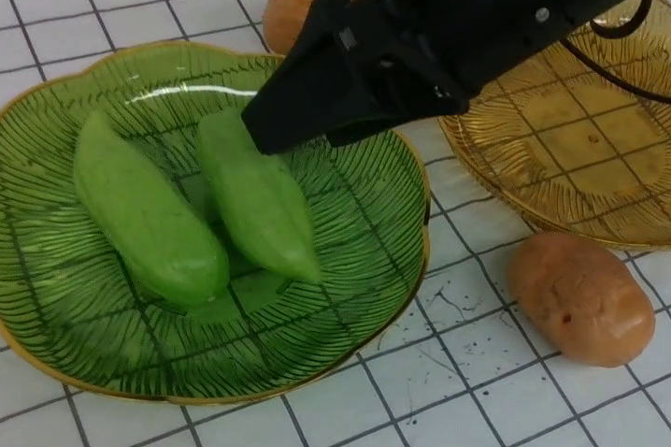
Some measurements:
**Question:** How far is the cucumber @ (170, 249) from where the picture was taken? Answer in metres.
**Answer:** 0.432 metres

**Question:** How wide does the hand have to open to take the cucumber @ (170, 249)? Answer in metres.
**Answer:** 0.045 metres

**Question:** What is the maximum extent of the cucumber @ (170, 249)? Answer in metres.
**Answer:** 0.117 metres

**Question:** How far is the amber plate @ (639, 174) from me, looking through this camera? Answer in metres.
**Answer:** 0.592 metres

